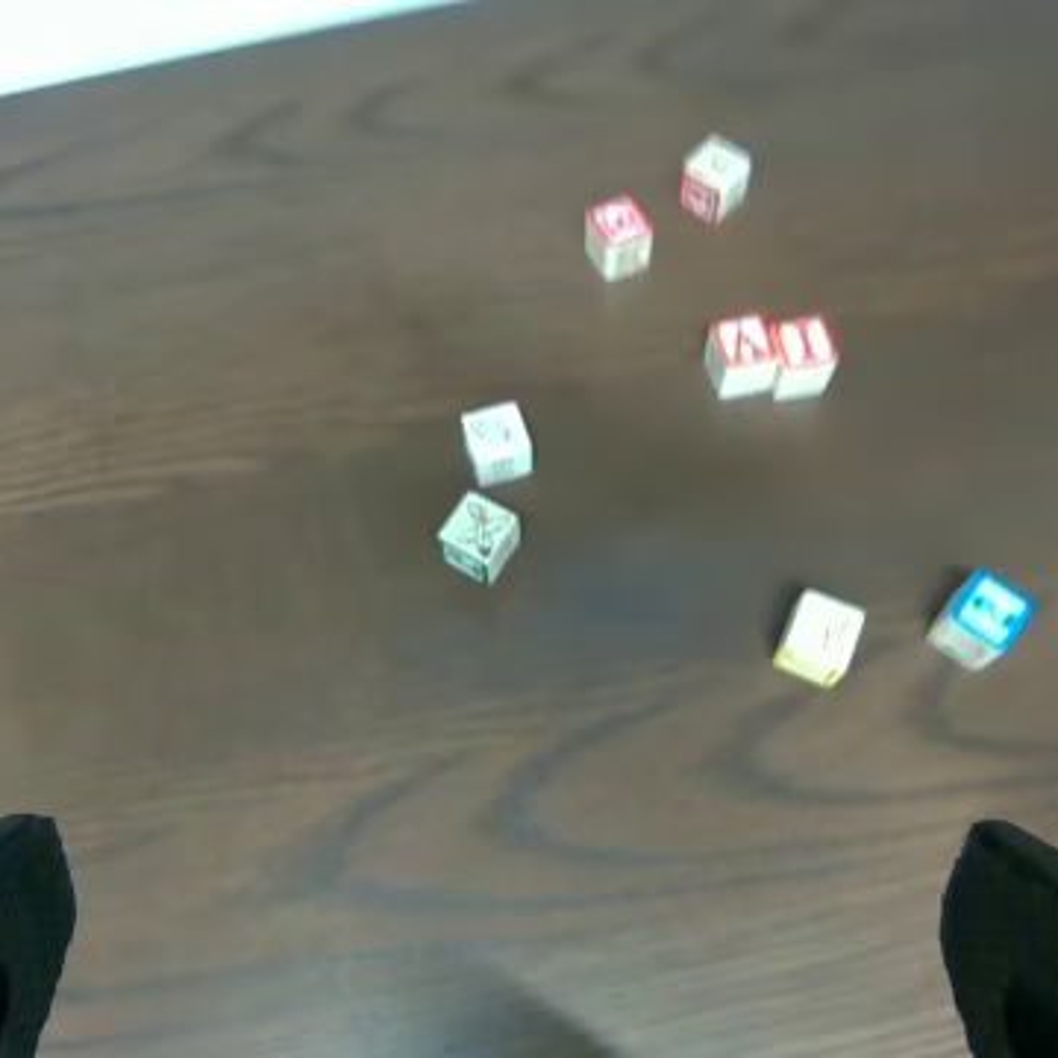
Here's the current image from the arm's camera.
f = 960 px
**Question:** Is the plain pale block at pixel (480, 530) too wide for the fingers, given they open to 23 millimeters?
**Answer:** yes

**Question:** In camera-relative terms, what left/right, up/down and forward/back movement carries the red-bordered cube at pixel (618, 233) to the position of the plain pale block at pixel (480, 530)?
**Answer:** left 78 millimeters / down 171 millimeters / back 77 millimeters

